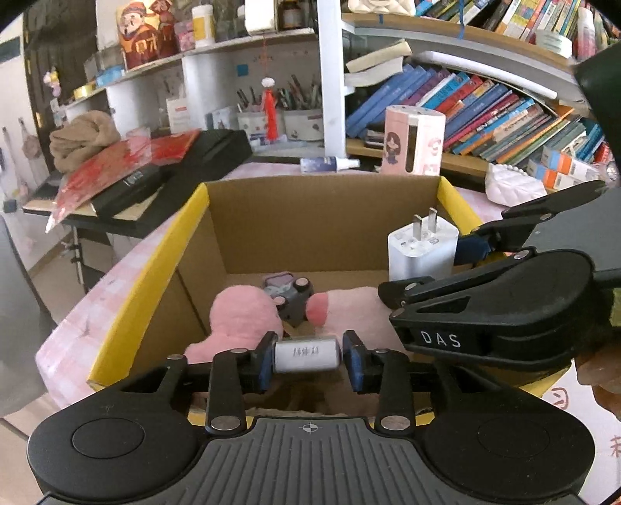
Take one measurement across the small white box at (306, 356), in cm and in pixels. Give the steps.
Real span ≈ 1.5 cm
Endpoints: (305, 338), (307, 372)
Apparent span = √((307 − 305)² + (372 − 338)²) = 34 px
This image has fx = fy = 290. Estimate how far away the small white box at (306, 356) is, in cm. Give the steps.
Distance = focal length × real span / apparent span = 290 × 1.5 / 34 = 12.8 cm
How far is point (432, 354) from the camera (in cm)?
10.3
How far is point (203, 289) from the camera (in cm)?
24.9
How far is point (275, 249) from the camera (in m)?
0.302
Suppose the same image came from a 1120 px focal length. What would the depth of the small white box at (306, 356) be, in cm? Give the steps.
Distance = focal length × real span / apparent span = 1120 × 1.5 / 34 = 49.4 cm
